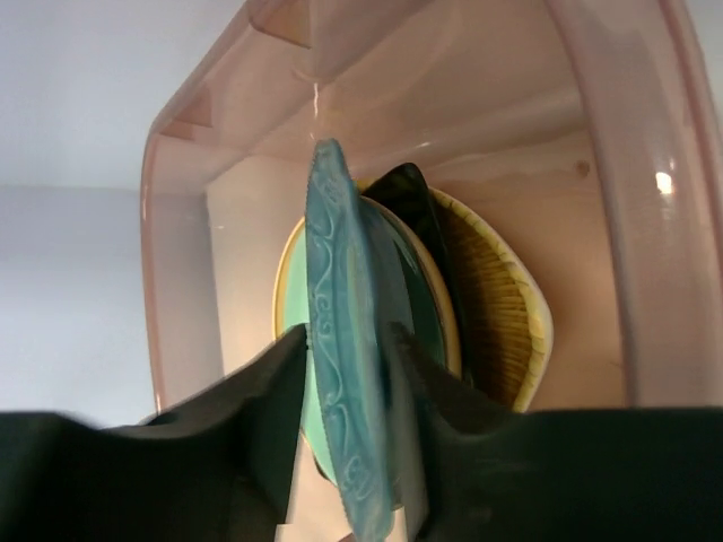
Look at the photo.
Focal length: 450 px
Along the camera's viewing axis, the black plate @ (401, 186) is 0.25 m out.
The image puts the woven triangular plate @ (497, 306) at a depth of 0.21 m.
Of the mint green plate @ (292, 294) and the teal plate @ (345, 395), the one nearer the lens is the teal plate.
